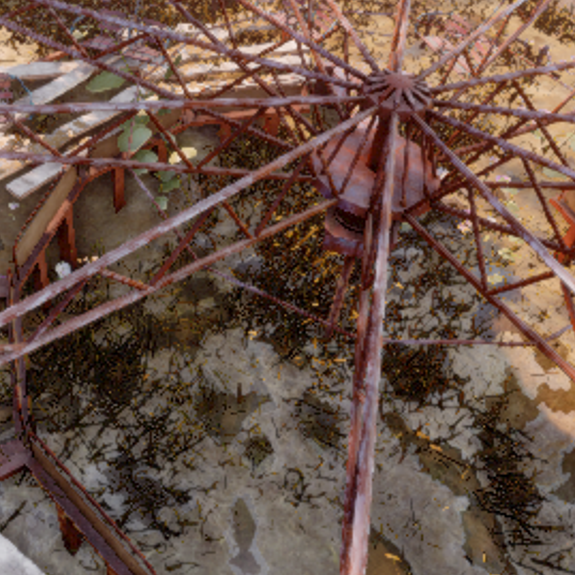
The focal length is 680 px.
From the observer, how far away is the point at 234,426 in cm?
729

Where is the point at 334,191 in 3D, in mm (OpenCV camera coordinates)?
(368, -800, 5479)

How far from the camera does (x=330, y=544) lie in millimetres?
7062

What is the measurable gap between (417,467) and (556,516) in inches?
54.7

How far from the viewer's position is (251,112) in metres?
9.38

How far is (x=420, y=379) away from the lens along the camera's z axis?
25.3 ft

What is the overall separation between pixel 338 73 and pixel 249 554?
22.1 feet

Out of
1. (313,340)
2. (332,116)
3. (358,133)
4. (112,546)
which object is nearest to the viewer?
(112,546)

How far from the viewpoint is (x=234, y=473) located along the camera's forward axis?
7.16 m

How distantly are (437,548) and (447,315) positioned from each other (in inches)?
103

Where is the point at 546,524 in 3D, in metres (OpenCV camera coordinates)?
(2.53, 2.27, 7.46)

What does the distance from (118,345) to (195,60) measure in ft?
15.9

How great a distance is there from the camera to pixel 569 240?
8895 millimetres

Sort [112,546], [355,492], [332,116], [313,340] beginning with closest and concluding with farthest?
[355,492] → [112,546] → [313,340] → [332,116]

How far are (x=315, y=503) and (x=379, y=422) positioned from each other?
1.02 metres

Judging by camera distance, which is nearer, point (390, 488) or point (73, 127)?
point (390, 488)

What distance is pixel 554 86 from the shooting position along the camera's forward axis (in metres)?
11.9

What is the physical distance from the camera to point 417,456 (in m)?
7.23

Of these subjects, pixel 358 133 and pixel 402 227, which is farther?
pixel 402 227

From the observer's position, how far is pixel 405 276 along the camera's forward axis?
28.5ft

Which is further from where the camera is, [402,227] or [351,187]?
[402,227]

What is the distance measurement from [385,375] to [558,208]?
10.9 feet

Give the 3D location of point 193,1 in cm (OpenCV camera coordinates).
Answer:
(-179, -546, 1222)
